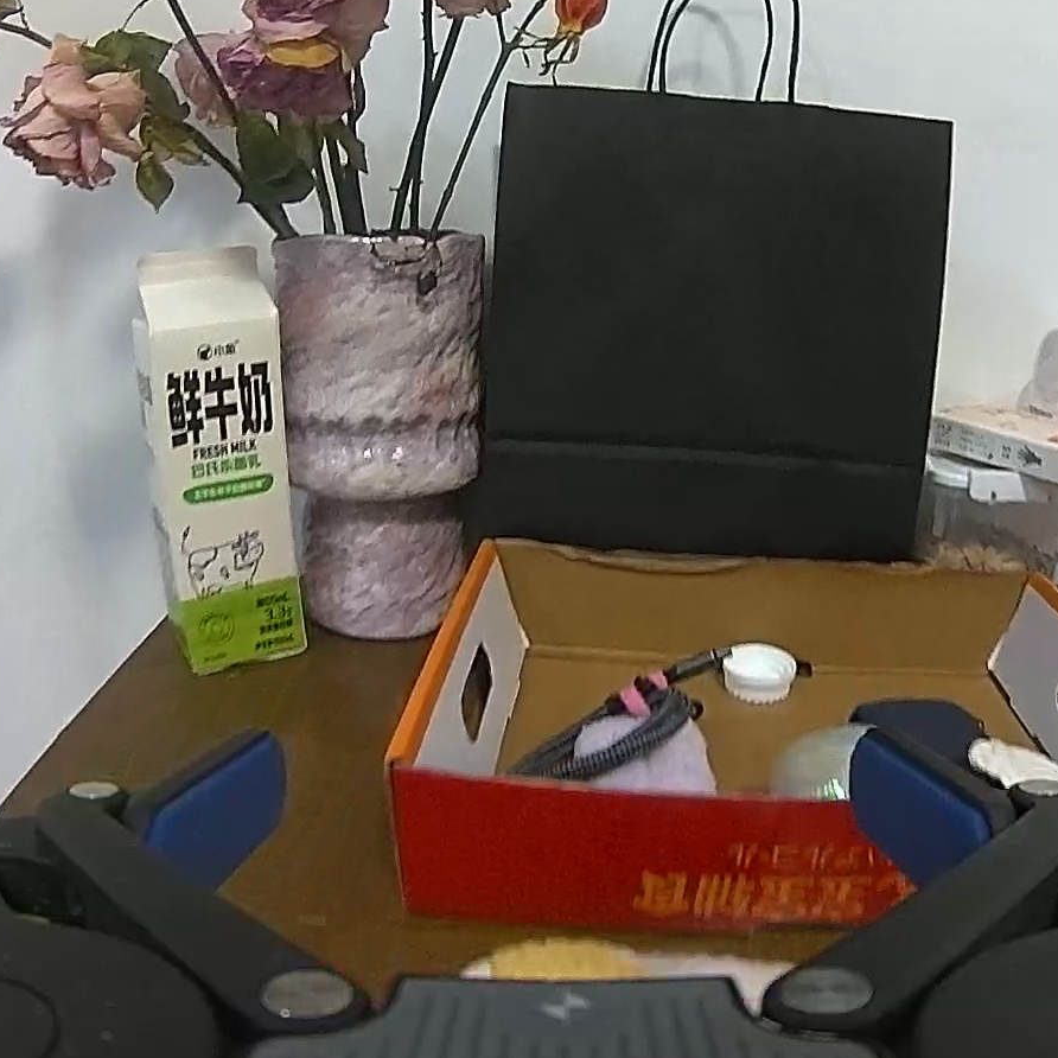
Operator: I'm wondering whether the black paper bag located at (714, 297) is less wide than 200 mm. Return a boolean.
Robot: False
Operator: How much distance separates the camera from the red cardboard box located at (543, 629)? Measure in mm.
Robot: Around 508 mm
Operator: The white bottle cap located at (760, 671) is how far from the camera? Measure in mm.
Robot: Around 471 mm
